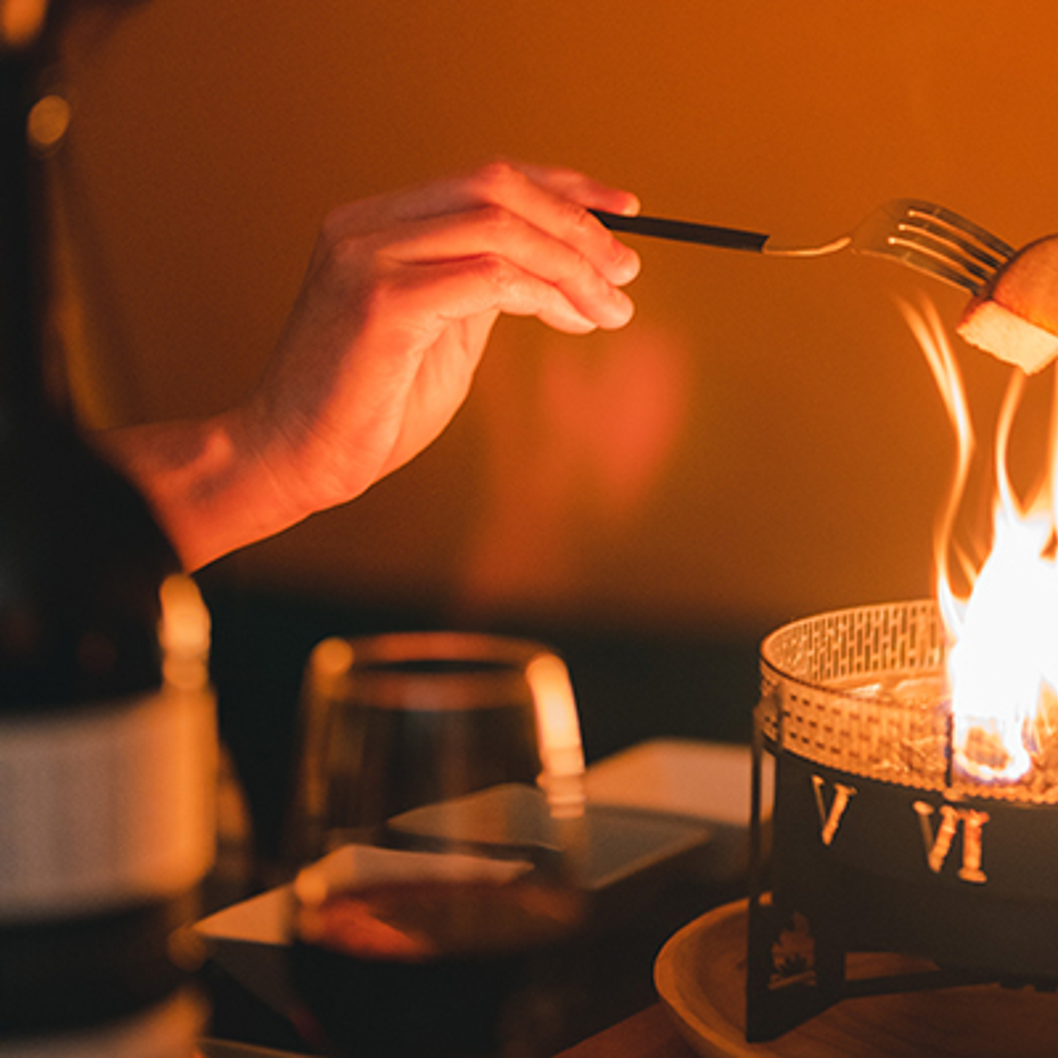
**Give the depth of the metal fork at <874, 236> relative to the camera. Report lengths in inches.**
33.6 in, roughly.

